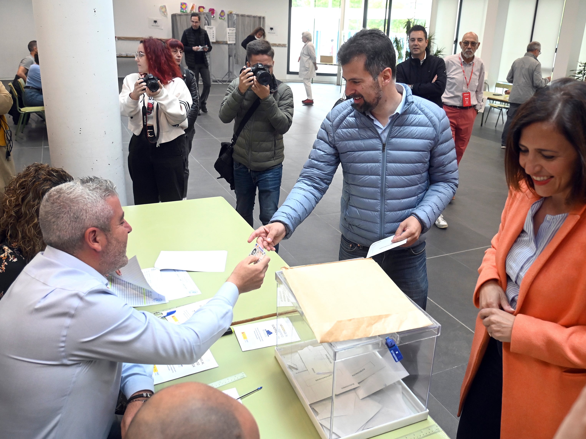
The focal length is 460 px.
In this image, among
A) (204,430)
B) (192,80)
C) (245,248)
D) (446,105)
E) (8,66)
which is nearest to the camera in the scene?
(204,430)

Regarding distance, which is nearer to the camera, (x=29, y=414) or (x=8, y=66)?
(x=29, y=414)

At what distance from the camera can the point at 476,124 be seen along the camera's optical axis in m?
10.0

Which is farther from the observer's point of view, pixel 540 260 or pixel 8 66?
pixel 8 66

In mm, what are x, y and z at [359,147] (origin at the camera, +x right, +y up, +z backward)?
(279, 301, -1913)

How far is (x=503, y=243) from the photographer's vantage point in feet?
4.61

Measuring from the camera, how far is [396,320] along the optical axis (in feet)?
3.88

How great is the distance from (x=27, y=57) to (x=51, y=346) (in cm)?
891

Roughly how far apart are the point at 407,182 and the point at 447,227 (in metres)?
2.86

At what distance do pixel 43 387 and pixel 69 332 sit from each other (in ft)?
0.49

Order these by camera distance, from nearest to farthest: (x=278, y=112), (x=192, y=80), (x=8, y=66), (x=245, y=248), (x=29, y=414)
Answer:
(x=29, y=414), (x=245, y=248), (x=278, y=112), (x=192, y=80), (x=8, y=66)

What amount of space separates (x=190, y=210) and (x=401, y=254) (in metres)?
1.40

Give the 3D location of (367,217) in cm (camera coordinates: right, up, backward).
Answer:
(32, 1, -197)

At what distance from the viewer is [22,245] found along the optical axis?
160 cm

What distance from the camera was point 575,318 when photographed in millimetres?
1155

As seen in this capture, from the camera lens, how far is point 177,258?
2186 millimetres

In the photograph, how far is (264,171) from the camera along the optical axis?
3216 mm

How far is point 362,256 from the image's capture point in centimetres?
207

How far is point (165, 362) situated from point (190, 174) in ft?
15.4

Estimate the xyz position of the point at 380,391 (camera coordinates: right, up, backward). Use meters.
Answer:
(0.25, -0.49, -1.30)

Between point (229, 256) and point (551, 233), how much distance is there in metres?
1.43

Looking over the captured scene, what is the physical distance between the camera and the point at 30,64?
8061 millimetres

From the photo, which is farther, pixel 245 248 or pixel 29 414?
pixel 245 248
